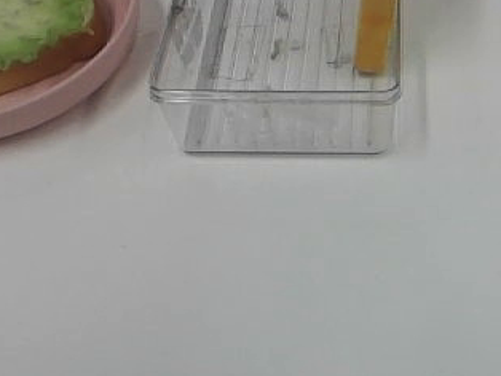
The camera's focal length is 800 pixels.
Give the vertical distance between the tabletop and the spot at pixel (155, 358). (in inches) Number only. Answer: 0.0
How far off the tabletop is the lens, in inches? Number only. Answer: 12.9
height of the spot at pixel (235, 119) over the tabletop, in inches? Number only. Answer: 1.0
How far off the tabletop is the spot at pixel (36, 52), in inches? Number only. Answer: 1.0
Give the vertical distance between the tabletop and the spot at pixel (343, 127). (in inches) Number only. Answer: 0.8
